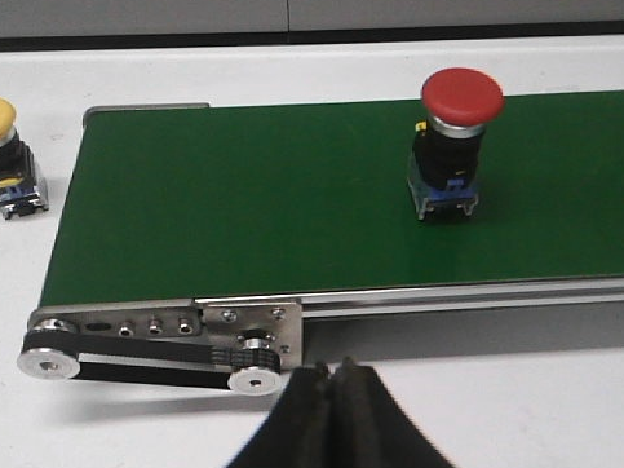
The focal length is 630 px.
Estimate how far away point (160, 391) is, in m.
0.359
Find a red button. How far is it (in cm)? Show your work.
Position in the image: (465, 97)
Opposite edges: (423, 96), (503, 96)
Size in the image = 503 - 423 = 80 px
Physical size: about 3.7 cm
Depth = focal length * physical size / size in the image = 630 * 3.7 / 80 = 29.1 cm
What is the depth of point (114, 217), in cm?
34.6
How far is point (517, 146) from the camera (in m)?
0.384
